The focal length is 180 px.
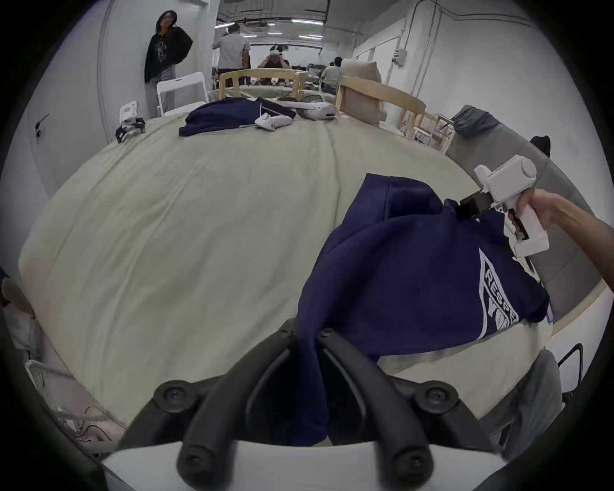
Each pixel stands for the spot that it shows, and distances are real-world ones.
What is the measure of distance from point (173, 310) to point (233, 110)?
56.7 cm

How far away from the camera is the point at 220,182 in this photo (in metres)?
0.266

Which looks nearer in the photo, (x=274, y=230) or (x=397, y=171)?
(x=274, y=230)

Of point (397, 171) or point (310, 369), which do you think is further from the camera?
point (397, 171)

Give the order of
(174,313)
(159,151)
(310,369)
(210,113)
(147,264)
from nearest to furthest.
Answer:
(310,369) < (174,313) < (147,264) < (159,151) < (210,113)

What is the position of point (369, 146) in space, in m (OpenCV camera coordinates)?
(0.194, -0.308, 0.489)

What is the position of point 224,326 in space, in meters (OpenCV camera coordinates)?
(-0.072, 0.070, 0.140)

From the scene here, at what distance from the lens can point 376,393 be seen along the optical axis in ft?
0.162

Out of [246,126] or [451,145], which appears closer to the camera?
[246,126]

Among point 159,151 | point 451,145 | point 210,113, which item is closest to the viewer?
point 159,151

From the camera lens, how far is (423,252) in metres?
0.183

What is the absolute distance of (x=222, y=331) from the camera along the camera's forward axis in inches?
5.37

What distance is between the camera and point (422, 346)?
12.8 centimetres

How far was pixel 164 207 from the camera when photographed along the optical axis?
0.711 ft

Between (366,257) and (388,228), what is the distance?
0.159ft

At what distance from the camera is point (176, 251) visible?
0.177 m

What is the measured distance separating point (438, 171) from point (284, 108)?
0.600 meters

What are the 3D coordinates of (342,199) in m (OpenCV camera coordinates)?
(0.056, -0.073, 0.277)

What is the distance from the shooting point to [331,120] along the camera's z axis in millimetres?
671

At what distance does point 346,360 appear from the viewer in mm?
69

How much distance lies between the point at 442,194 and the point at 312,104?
0.584 metres

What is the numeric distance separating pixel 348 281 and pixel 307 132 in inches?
19.42

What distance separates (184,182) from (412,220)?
1.187 ft
